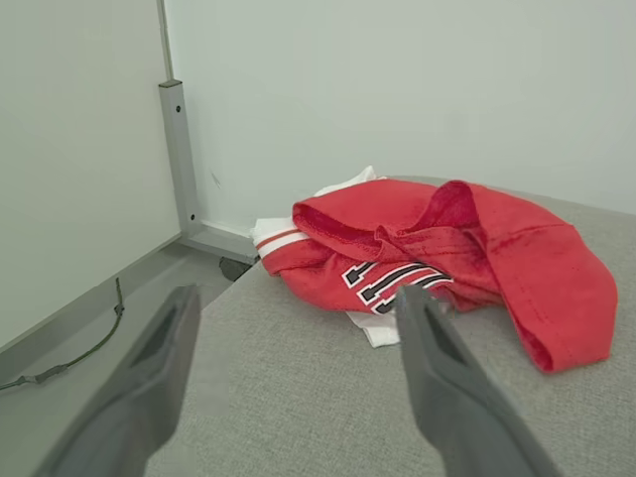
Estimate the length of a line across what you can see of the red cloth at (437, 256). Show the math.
Real size ≈ 21.8 cm
Edge pixels: (292, 215), (615, 308)
Size in pixels = √((615 − 292)² + (308 − 215)²) = 336 px
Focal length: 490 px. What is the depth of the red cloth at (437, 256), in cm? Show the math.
Depth = focal length × real size ÷ size in pixels = 490 × 21.8 ÷ 336 = 31.8 cm
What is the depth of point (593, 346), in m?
0.29
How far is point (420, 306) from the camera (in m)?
0.10
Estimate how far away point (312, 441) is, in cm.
27.5
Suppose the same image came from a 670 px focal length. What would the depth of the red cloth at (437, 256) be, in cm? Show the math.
Depth = focal length × real size ÷ size in pixels = 670 × 21.8 ÷ 336 = 43.5 cm
